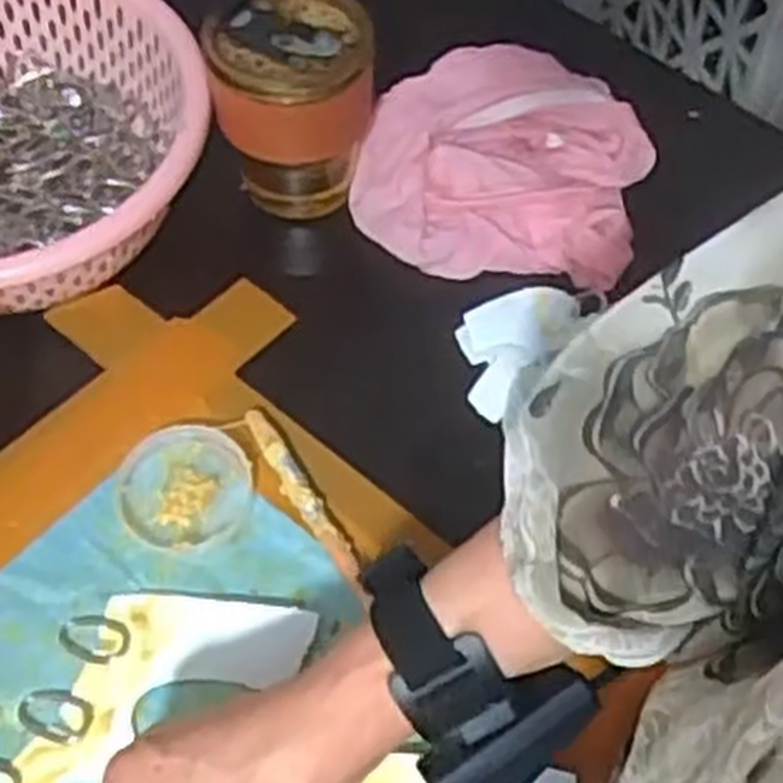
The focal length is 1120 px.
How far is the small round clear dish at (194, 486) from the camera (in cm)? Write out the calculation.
Endpoints: (117, 486), (254, 486)
True size ≈ 6.6 cm
Apparent size = 254 - 117 = 137 px
Depth = focal length · true size / apparent size = 1120 · 6.6 / 137 = 54.0 cm
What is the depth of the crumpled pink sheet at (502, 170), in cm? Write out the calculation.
Endpoints: (353, 171), (652, 170)
True size ≈ 17.1 cm
Apparent size = √((652 - 353)² + (171 - 170)²) = 299 px
Depth = focal length · true size / apparent size = 1120 · 17.1 / 299 = 64.1 cm
